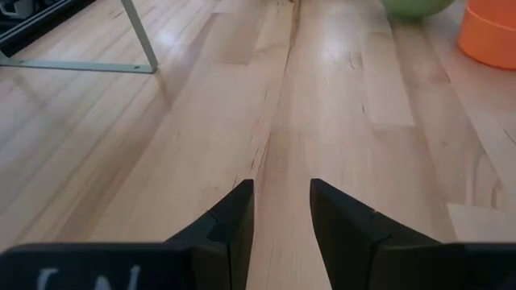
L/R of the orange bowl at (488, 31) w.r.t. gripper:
right
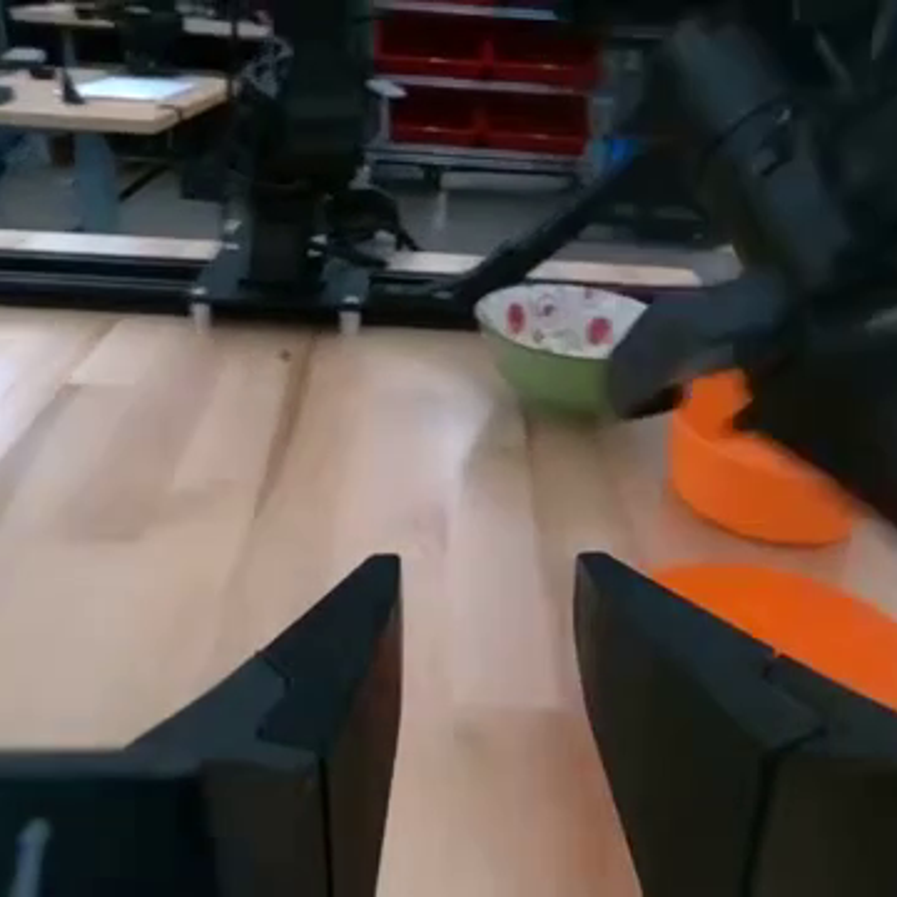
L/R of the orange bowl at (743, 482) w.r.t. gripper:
right
